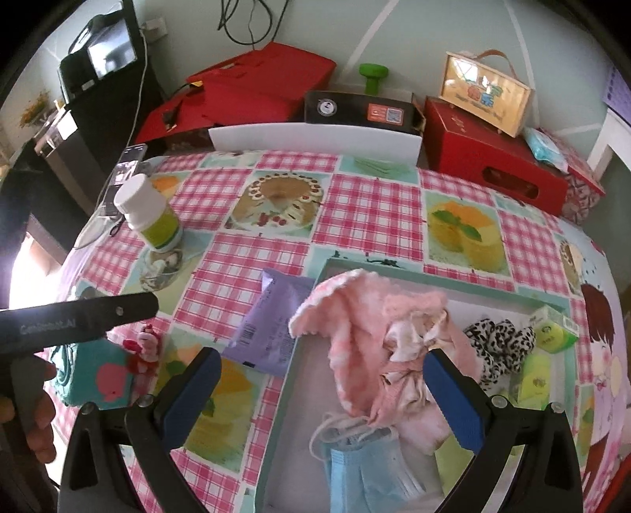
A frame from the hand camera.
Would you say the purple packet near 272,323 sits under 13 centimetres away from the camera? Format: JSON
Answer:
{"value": false}
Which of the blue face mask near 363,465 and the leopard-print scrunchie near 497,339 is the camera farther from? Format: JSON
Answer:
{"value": "leopard-print scrunchie"}
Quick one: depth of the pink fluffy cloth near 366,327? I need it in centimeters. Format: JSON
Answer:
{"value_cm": 17.1}
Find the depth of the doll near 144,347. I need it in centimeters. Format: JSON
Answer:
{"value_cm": 18.3}
